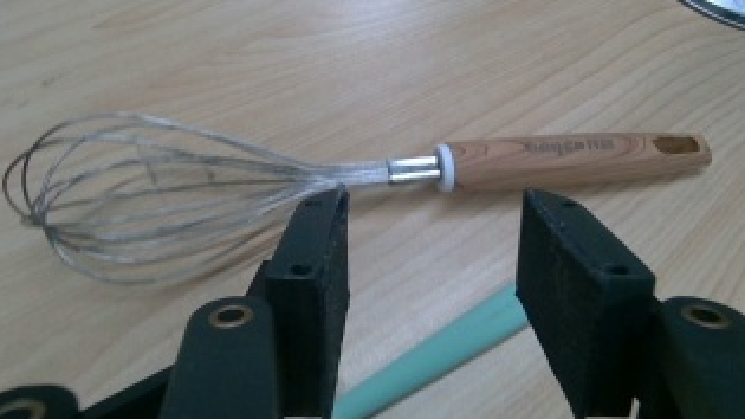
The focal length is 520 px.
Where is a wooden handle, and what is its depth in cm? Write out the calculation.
Location: (578, 159)
Endpoints: (577, 137), (580, 184)
Apparent size = √((580 - 577)² + (184 - 137)²) = 47 px
True size ≈ 1.9 cm
Depth = focal length × true size / apparent size = 520 × 1.9 / 47 = 21.0 cm
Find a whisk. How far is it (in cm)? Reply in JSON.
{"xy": [152, 195], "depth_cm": 21.3}
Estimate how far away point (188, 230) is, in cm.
20.4
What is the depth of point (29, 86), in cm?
24.2
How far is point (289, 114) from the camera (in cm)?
23.9
